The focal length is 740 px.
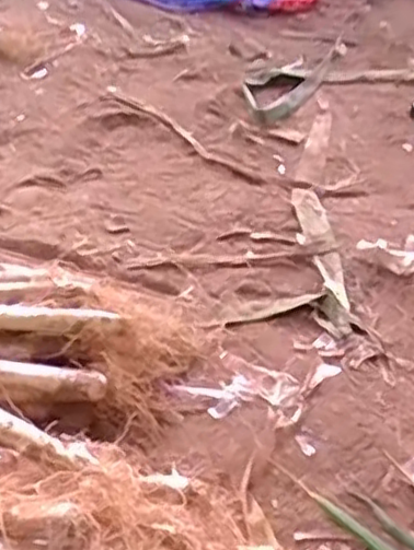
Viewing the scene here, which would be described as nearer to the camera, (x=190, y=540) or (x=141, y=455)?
(x=190, y=540)

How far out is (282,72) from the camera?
93.9 cm

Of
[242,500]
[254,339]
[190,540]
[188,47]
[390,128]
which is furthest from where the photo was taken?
[188,47]

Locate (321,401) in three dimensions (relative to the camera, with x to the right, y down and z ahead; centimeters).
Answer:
(10.0, 11.2, 65.2)

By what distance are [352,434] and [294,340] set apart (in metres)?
0.107

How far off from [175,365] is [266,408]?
8.9 cm

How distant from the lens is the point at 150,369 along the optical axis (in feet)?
2.145

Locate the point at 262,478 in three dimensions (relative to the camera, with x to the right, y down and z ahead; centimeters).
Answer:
(4.5, 16.6, 60.5)

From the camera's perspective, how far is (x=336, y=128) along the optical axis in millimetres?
900

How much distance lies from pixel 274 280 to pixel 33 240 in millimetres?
251

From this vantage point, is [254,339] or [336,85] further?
[336,85]

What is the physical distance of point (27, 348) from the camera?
0.608 metres

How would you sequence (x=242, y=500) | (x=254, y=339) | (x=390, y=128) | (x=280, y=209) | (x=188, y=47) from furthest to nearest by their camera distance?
(x=188, y=47)
(x=390, y=128)
(x=280, y=209)
(x=254, y=339)
(x=242, y=500)

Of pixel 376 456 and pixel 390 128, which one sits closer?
pixel 376 456

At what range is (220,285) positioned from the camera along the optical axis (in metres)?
0.736

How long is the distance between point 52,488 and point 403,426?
0.311 m

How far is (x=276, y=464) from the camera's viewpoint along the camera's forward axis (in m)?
0.609

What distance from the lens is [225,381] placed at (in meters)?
0.663

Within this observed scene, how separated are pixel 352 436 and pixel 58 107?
540mm

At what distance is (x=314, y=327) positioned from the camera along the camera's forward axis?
0.706 m

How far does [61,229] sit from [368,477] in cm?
39.6

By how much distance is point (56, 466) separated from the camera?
496 mm

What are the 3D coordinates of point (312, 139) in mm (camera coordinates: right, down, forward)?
(125, -160, 884)
